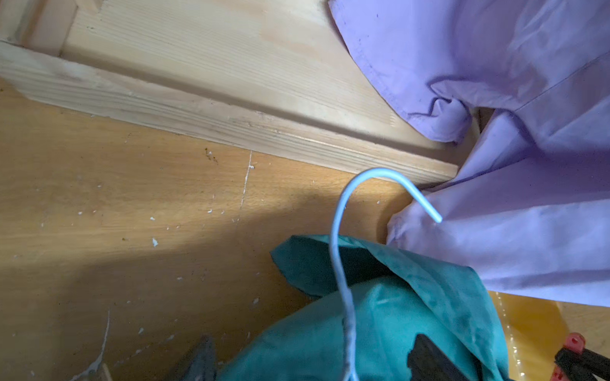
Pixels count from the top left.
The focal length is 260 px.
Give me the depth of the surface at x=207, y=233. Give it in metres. About 0.252 metres.
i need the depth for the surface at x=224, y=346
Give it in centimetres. About 23.5 centimetres.
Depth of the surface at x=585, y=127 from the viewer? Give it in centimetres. It's 19.9 centimetres away.
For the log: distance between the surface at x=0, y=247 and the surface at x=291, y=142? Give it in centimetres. Best guess: 24.5 centimetres.
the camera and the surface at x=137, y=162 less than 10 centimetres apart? No.
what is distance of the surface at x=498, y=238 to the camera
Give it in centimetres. The camera is 22.6 centimetres from the surface at x=498, y=238.
